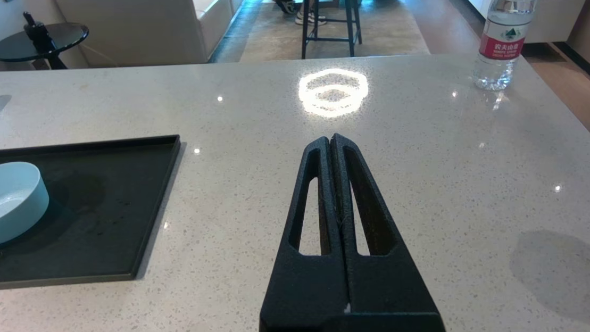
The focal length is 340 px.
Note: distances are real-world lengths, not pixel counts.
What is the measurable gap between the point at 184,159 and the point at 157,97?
217 millimetres

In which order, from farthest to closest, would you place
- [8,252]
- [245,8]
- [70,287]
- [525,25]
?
[245,8] > [525,25] > [8,252] > [70,287]

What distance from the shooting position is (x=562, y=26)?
85.75 inches

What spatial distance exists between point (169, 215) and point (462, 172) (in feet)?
1.277

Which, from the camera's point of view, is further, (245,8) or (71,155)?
(245,8)

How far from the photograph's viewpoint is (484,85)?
588 mm

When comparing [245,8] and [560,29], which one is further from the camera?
[245,8]

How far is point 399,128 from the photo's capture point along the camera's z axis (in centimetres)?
53.3

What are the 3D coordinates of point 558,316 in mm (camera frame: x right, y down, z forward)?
(246, 141, 314)

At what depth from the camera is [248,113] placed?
0.596m

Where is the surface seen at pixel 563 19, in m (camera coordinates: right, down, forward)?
(1.738, -0.946, 2.152)

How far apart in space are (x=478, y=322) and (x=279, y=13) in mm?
3041

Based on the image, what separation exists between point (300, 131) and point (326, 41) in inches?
80.37

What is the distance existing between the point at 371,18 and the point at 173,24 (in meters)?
1.681

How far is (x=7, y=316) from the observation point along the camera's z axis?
1.170 ft

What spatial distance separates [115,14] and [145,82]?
163.0cm

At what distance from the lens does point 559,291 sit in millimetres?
330

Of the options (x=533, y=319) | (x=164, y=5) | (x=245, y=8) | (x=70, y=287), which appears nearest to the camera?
(x=533, y=319)

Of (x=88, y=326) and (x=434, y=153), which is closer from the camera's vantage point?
(x=88, y=326)

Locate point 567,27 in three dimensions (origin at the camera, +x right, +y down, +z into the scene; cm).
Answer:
(178.8, -91.1, 218.4)

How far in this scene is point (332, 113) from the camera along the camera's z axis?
0.578 metres

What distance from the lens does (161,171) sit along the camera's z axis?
50.0 cm

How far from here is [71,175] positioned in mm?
506
